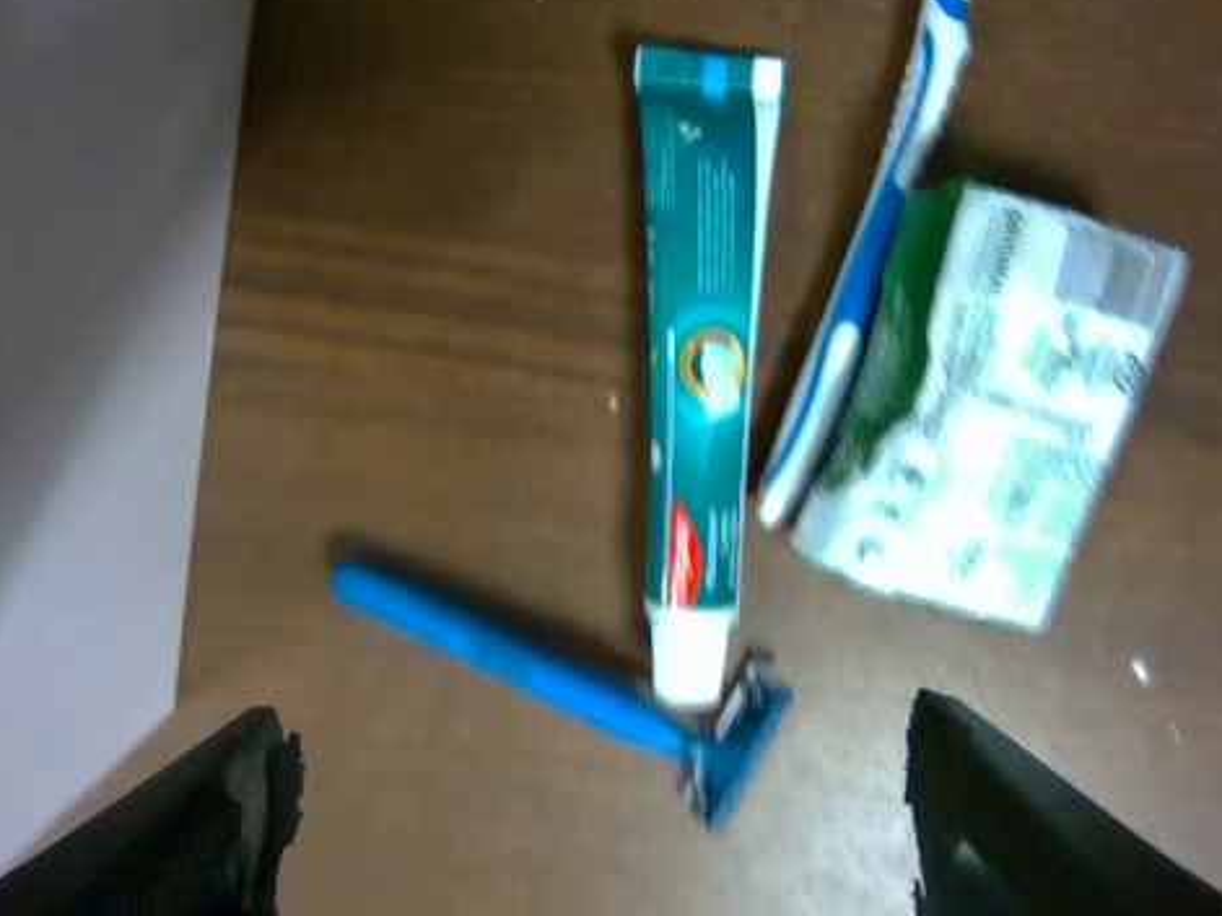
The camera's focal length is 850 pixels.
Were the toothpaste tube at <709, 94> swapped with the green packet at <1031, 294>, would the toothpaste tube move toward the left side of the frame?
no
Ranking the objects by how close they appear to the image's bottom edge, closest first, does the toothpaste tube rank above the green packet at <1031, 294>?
no
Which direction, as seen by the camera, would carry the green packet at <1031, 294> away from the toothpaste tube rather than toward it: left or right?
right
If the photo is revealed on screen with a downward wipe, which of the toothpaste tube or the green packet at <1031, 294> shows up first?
the toothpaste tube
